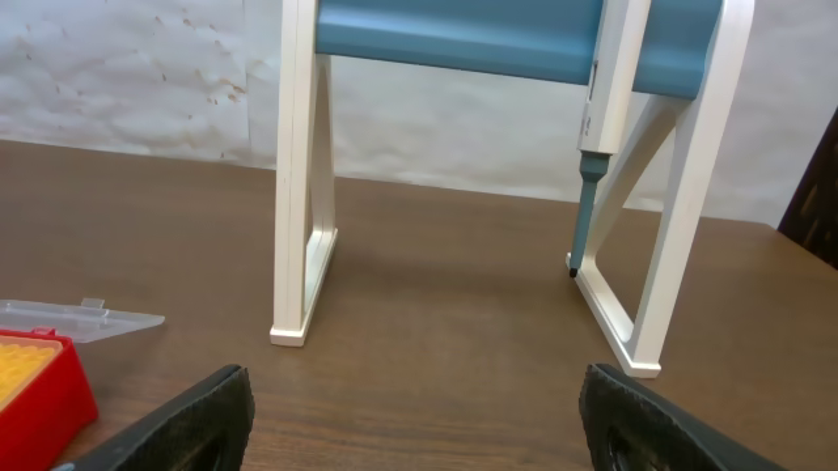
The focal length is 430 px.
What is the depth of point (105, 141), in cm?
61.6
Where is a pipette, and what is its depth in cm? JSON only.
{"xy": [599, 144], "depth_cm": 26.8}
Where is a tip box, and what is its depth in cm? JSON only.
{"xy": [38, 380], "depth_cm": 22.3}
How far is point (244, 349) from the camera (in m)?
0.331
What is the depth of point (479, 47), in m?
0.277
